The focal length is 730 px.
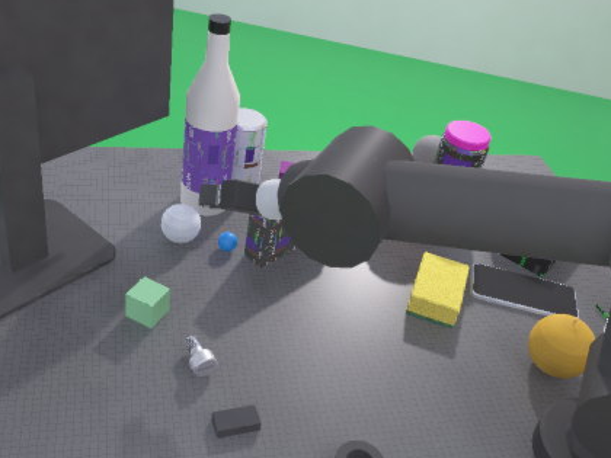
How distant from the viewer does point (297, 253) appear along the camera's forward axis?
3.568ft

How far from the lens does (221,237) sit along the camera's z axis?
105.2 centimetres

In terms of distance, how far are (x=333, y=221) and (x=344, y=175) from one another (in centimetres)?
4.8

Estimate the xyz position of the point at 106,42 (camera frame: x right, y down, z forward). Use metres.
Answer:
(-0.248, -0.232, 0.916)

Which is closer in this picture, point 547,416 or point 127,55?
point 547,416

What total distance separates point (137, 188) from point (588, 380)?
2.341 feet

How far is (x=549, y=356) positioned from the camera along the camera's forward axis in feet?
3.051

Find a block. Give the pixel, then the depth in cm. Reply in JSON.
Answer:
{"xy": [236, 420], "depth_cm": 81.9}

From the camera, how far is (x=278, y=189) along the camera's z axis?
0.765 m

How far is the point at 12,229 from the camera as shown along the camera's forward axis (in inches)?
35.96

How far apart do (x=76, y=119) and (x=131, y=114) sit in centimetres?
9.2

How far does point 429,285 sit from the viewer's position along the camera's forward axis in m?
1.019

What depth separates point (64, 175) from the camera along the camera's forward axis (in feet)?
3.779

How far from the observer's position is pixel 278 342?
37.07 inches

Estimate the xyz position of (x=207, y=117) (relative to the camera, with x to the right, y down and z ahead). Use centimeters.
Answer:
(-13.6, -15.6, 102.0)

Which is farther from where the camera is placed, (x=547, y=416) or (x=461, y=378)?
(x=461, y=378)

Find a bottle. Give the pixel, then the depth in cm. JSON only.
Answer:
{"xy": [210, 119], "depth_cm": 102.3}

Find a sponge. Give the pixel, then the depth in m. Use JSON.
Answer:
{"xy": [438, 290], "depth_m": 1.015}

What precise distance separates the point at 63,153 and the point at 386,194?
0.474m
